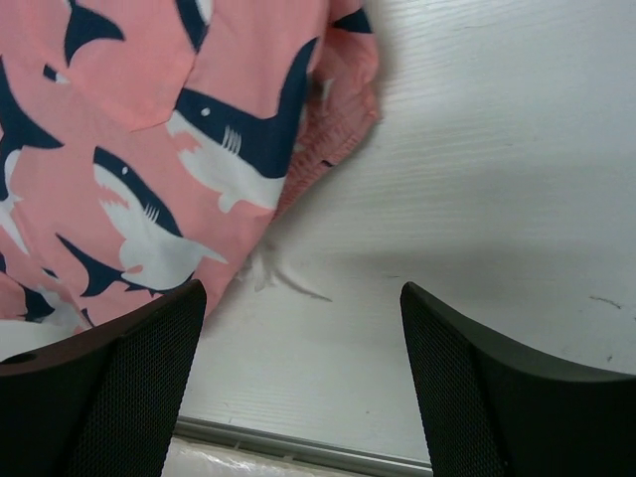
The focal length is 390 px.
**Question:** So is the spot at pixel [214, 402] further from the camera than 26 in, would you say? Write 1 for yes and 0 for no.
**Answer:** 0

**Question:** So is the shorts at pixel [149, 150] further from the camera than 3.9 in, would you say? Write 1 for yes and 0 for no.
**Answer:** 1

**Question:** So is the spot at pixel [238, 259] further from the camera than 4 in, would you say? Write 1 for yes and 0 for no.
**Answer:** 1

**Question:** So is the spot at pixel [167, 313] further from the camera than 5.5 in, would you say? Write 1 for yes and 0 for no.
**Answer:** 0

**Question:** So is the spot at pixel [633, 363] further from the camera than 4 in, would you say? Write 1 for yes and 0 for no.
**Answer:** 1

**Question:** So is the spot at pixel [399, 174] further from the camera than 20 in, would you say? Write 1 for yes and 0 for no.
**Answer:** 0

